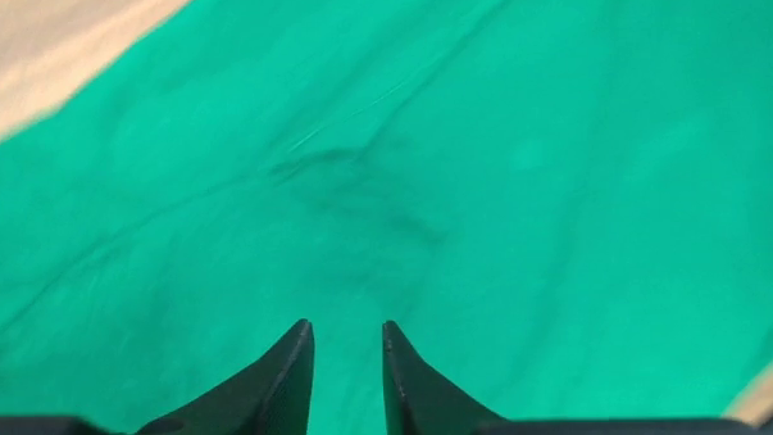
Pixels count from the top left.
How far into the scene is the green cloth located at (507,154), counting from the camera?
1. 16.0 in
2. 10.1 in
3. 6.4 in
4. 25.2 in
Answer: 2.
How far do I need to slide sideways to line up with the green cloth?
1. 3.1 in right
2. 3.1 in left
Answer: 1.
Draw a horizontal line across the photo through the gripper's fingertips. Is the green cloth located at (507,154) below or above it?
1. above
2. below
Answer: 1.
